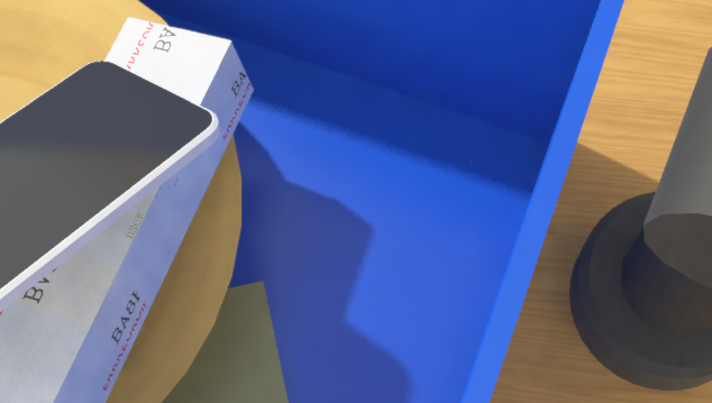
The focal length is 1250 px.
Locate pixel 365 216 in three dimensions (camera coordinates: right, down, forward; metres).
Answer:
(0.005, 0.007, 0.590)

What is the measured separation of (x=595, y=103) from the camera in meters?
0.61

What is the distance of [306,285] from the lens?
0.58m

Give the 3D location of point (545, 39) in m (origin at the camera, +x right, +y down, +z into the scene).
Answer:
(0.078, -0.066, 0.510)

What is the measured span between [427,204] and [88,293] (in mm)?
184

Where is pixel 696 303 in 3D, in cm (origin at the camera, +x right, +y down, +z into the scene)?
(13.4, 4.0, 49.0)

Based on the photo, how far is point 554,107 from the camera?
563 mm

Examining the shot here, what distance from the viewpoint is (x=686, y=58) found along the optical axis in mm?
619

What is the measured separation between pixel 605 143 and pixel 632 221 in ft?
0.21

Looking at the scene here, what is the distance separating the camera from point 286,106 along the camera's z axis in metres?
0.61

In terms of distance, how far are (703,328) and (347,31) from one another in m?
0.20

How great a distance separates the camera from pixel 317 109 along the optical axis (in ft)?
2.00

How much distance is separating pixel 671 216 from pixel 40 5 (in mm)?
313

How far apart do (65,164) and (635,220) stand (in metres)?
0.25

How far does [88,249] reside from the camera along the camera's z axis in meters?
0.48

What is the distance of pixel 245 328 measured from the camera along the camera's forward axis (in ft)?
1.86

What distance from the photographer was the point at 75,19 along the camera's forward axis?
56.8cm
